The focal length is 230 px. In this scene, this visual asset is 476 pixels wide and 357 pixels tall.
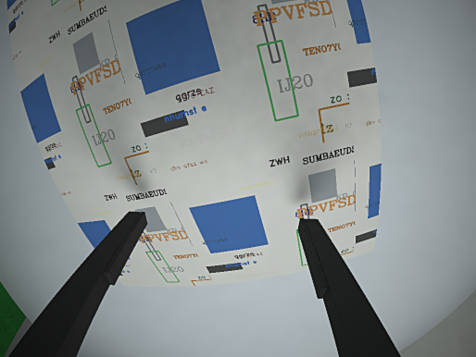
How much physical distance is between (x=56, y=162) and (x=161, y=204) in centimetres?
8.0

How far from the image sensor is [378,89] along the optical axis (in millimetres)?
93

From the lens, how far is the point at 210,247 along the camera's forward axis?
14.3 centimetres

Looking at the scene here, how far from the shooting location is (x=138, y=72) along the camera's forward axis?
9.4 centimetres

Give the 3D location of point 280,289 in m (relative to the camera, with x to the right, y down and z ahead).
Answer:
(0.032, 0.088, 0.164)

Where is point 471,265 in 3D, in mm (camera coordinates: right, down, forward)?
(304, 130, 176)

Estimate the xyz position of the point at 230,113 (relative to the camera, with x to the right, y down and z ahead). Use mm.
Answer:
(-4, -30, 103)

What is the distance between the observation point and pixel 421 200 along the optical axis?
0.124 metres

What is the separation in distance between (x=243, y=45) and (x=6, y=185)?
0.234m

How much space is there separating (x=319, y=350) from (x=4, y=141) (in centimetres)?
42.5

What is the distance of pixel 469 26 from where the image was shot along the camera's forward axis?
0.065 metres

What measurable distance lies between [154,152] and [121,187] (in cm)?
3.6

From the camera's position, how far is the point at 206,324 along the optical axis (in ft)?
0.657

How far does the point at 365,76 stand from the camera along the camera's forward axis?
0.090 metres

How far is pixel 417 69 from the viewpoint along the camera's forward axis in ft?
0.278

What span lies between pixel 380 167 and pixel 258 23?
0.099 meters

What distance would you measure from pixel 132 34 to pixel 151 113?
41 millimetres

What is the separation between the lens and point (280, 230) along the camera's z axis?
0.134 m
